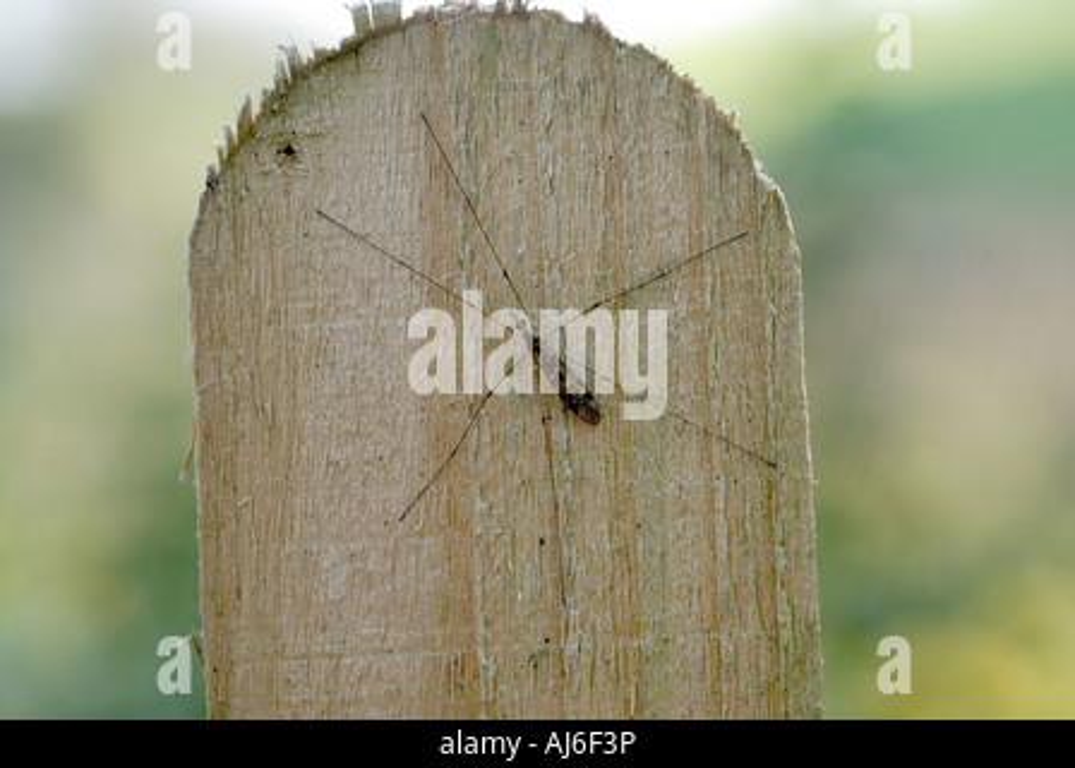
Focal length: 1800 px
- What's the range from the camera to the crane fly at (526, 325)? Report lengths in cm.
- 21 cm
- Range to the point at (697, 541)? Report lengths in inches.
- 8 in
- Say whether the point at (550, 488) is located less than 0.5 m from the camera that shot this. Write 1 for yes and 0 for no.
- 1
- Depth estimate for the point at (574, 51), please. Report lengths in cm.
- 21 cm
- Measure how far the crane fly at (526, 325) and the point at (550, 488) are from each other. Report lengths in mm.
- 20 mm
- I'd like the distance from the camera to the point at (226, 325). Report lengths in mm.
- 212 mm
